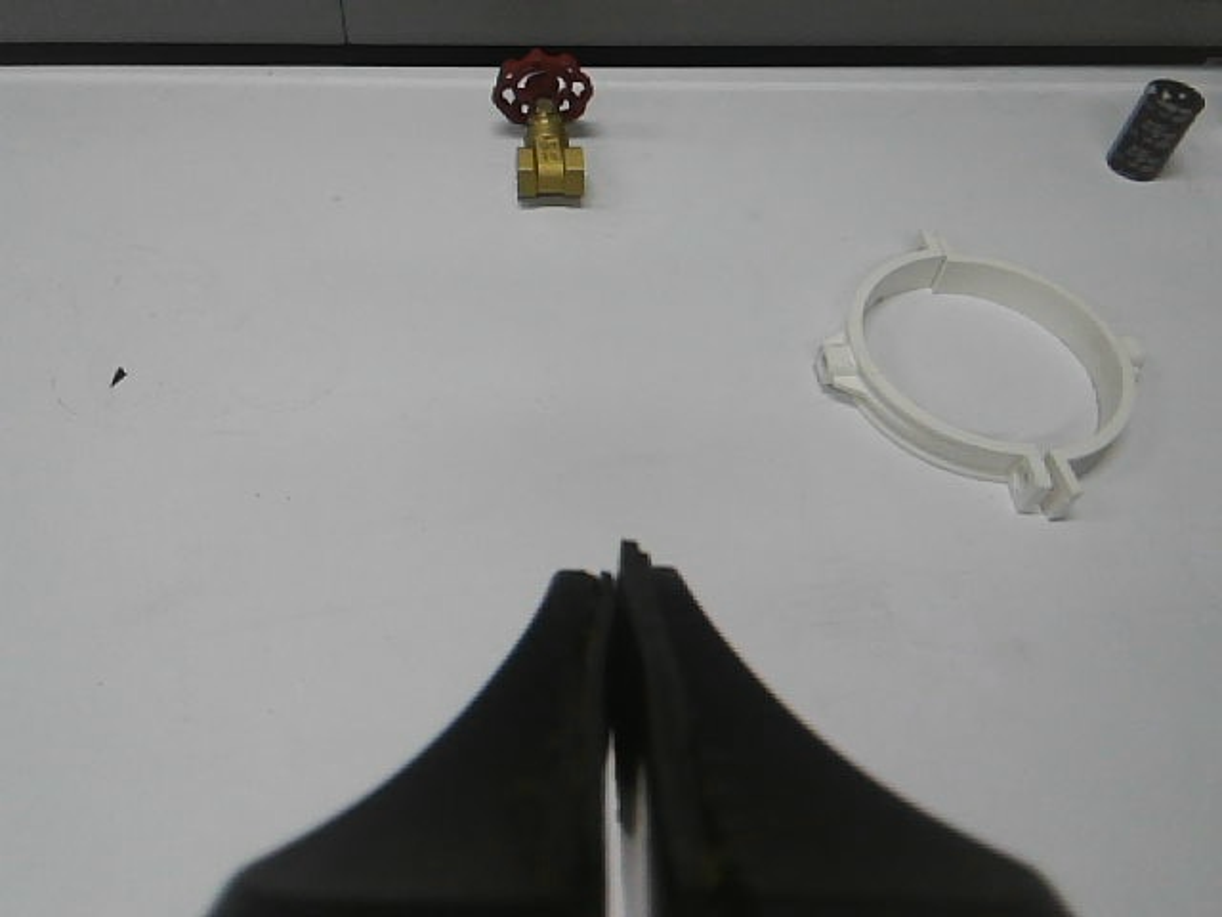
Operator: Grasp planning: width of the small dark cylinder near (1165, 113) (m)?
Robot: 0.027 meters
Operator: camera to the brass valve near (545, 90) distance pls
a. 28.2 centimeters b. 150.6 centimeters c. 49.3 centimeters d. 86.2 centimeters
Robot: c. 49.3 centimeters
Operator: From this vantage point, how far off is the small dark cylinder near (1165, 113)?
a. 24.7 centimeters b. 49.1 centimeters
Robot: b. 49.1 centimeters
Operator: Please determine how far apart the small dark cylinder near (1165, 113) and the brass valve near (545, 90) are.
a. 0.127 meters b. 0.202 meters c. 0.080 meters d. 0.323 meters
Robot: d. 0.323 meters
